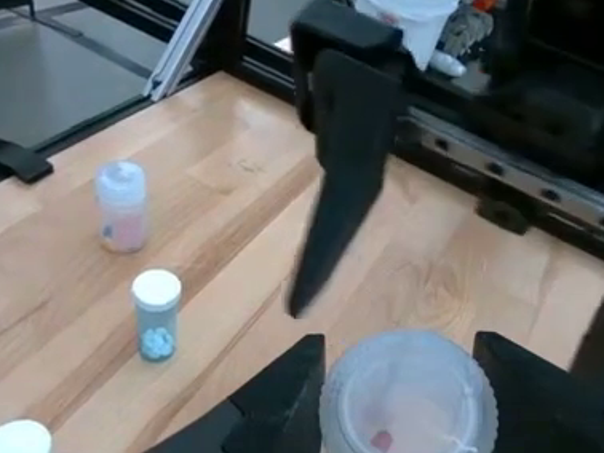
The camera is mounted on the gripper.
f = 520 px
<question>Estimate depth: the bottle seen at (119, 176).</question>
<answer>approx. 34.8 centimetres</answer>
